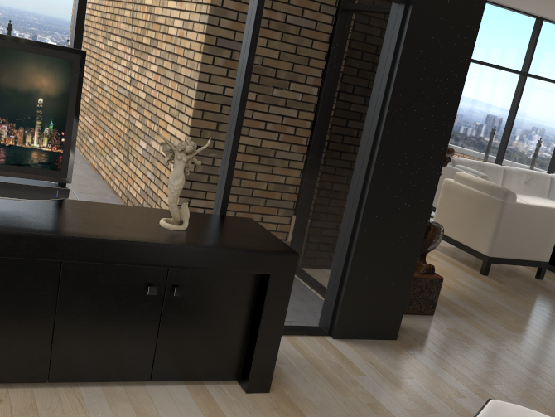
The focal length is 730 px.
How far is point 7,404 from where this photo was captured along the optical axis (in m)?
3.04

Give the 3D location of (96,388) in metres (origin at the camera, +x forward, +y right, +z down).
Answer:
(3.32, -0.83, 0.82)

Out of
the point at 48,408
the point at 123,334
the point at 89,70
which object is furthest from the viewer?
the point at 89,70

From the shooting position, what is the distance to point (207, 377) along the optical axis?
3.54m

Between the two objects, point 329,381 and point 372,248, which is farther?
point 372,248

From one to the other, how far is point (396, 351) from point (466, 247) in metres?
3.04

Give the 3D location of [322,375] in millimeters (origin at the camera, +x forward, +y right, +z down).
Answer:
(3954, 248, 915)

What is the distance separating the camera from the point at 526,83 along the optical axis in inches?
383

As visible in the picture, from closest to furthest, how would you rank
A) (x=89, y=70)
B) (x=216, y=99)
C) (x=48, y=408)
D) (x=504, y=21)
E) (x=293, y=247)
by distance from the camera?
1. (x=48, y=408)
2. (x=89, y=70)
3. (x=216, y=99)
4. (x=293, y=247)
5. (x=504, y=21)

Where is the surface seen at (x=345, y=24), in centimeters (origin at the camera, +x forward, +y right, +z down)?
(412, 38, -100)

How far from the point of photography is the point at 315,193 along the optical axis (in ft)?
14.2

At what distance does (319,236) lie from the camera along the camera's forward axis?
4.41m

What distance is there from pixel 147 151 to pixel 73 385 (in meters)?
1.25

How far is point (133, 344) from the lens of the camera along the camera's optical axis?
11.0ft

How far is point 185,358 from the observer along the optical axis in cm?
347

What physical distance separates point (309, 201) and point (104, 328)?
153 centimetres

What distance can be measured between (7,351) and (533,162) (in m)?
8.56

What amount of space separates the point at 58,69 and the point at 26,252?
2.52 ft

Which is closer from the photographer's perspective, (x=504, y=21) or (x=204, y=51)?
(x=204, y=51)

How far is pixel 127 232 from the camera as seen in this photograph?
3228mm

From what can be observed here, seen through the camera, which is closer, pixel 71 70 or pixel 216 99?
pixel 71 70

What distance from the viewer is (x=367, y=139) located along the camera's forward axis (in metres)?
4.36

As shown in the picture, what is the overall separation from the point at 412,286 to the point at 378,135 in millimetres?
1440
